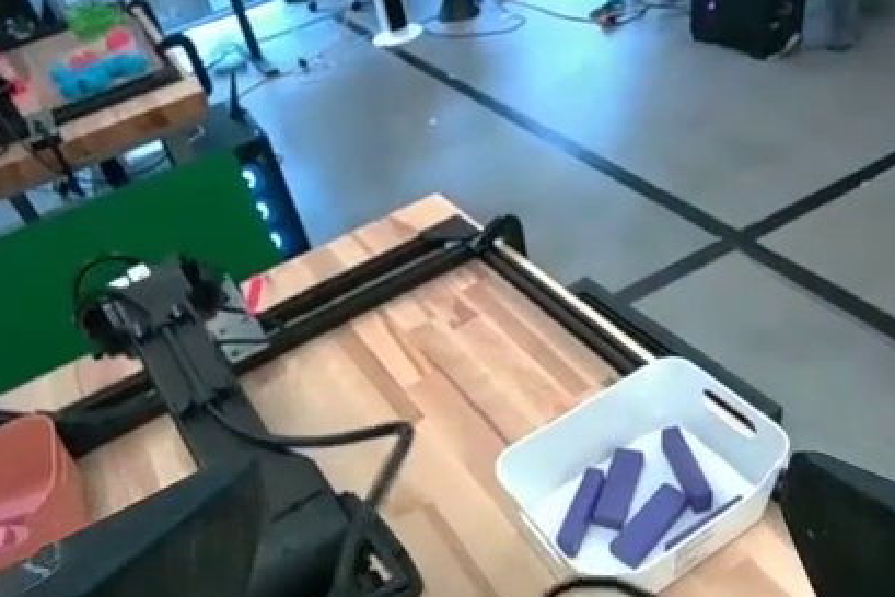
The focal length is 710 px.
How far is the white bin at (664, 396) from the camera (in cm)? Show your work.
Physical span ≈ 15.1 cm
Opposite edges: (602, 393), (701, 558)
Apparent span = √((701 − 602)² + (558 − 393)²) = 192 px
Depth = focal length × physical span ÷ apparent span = 710 × 15.1 ÷ 192 = 55.8 cm
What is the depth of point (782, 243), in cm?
216.1
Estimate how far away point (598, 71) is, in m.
3.31
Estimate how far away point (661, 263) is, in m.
2.19
